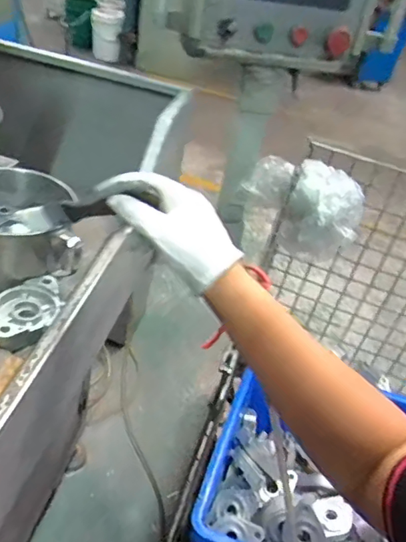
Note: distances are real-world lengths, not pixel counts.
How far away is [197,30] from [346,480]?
26.72 inches

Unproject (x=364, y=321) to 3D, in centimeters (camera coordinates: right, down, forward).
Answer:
(45.1, 14.2, 142.7)

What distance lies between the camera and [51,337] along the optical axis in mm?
463

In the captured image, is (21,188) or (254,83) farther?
(254,83)

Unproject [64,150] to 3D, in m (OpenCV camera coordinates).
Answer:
(-0.277, -0.242, 0.992)

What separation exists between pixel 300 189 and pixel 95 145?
405mm

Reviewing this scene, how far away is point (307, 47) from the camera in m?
0.88

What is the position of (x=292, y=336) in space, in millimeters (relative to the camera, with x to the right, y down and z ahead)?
(77, 56, 435)

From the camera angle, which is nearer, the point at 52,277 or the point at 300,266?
the point at 52,277

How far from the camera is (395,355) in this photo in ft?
4.82

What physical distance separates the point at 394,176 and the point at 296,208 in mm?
310

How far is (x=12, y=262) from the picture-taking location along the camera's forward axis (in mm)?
527

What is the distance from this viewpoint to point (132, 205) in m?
0.43

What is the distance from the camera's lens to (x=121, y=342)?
5.119 feet

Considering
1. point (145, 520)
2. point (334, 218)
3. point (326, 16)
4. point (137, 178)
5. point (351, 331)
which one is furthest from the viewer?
point (351, 331)

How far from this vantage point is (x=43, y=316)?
512 millimetres

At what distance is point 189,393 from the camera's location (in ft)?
4.95

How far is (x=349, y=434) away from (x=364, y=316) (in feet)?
3.42

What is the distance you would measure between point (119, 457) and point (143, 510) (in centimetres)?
14.7

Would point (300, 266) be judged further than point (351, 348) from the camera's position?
No

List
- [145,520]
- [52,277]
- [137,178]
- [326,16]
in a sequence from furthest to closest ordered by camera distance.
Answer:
[145,520]
[326,16]
[52,277]
[137,178]

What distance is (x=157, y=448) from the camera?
1518mm

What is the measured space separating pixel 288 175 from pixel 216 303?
604 mm
